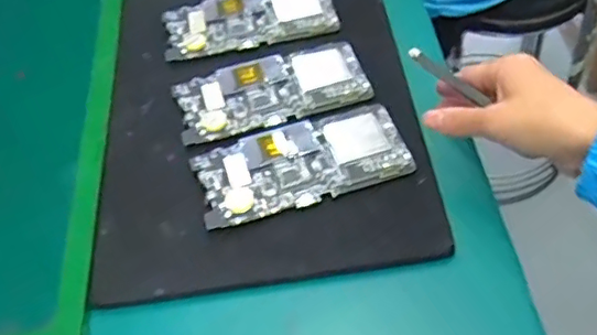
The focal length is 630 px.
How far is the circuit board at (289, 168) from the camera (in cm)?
47.2
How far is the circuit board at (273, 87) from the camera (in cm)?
51.8
